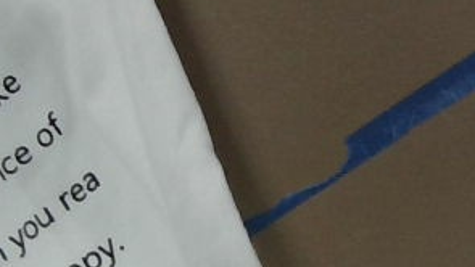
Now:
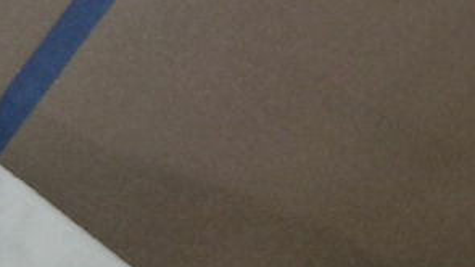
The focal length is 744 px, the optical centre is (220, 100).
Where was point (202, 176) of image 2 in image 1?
out of view
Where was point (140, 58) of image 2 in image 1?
out of view
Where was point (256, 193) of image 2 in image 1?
out of view
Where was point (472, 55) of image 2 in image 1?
out of view
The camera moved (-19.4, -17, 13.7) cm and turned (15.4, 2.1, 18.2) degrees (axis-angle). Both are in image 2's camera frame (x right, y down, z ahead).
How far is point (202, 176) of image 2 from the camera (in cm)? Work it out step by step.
Match in image 1: out of view, so can't triangulate
Estimated depth ≈ 18.9 cm
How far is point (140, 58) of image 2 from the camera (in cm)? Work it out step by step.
Match in image 1: out of view, so can't triangulate
Estimated depth ≈ 19.9 cm
